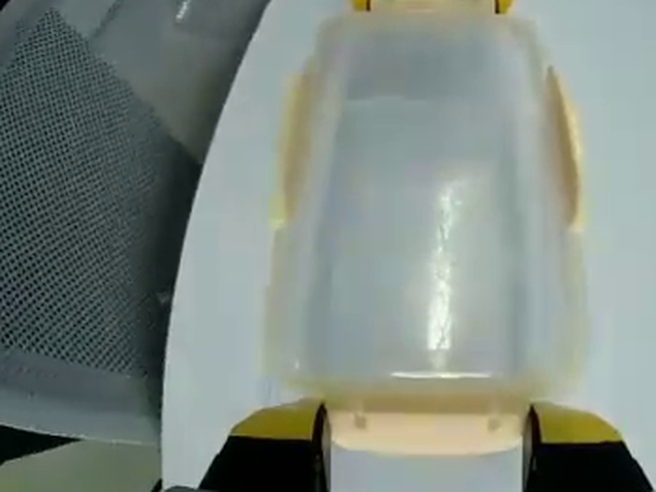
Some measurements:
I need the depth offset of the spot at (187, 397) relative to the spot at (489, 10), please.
~54 mm
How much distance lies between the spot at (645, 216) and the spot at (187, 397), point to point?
~295 mm
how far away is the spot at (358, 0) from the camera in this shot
~166 mm
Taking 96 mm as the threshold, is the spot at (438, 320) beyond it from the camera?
yes
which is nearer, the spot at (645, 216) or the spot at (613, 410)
the spot at (613, 410)
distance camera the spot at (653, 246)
~176 mm
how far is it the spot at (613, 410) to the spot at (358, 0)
~247 mm
